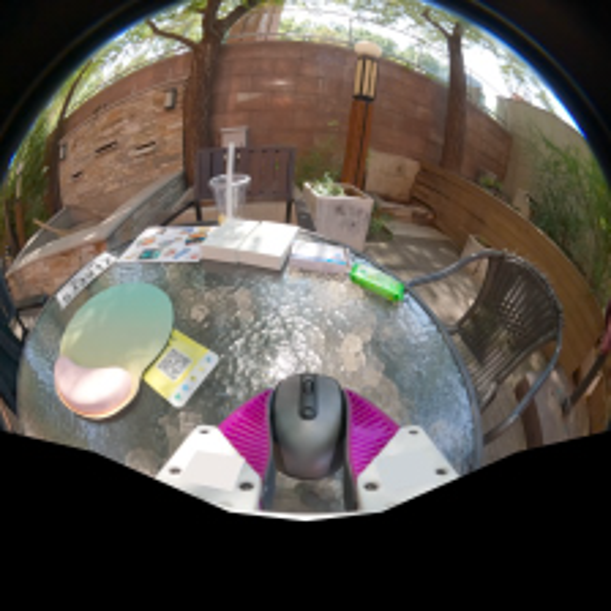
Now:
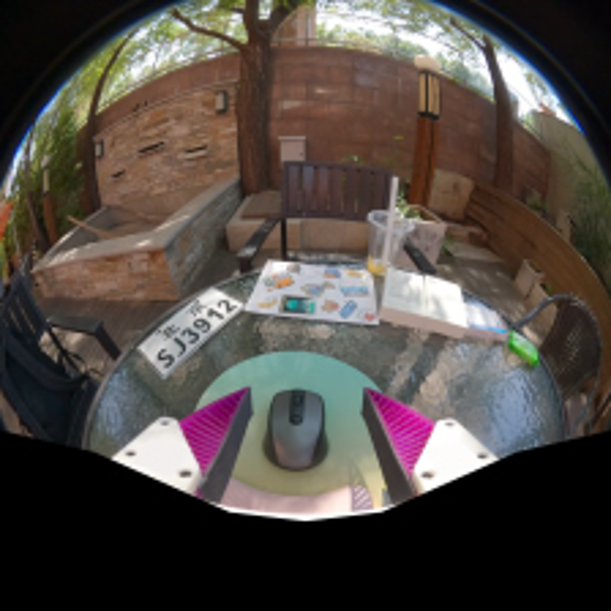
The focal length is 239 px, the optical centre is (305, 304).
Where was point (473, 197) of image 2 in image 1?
[418, 178]
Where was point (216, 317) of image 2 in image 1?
[99, 269]
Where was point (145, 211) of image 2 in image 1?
[100, 208]
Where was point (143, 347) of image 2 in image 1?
[58, 295]
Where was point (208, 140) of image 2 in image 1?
[156, 136]
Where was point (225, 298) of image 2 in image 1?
[108, 256]
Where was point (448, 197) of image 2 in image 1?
[392, 179]
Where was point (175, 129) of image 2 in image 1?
[128, 128]
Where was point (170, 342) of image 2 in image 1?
[71, 287]
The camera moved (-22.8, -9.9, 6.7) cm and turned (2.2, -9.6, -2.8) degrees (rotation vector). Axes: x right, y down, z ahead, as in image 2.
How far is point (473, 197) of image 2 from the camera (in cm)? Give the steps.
In image 1: (418, 178)
Lens distortion: too large to triangulate
Estimated depth ≈ 258.6 cm
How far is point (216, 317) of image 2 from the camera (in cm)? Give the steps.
In image 1: (99, 269)
Lens distortion: too large to triangulate
Estimated depth ≈ 35.1 cm
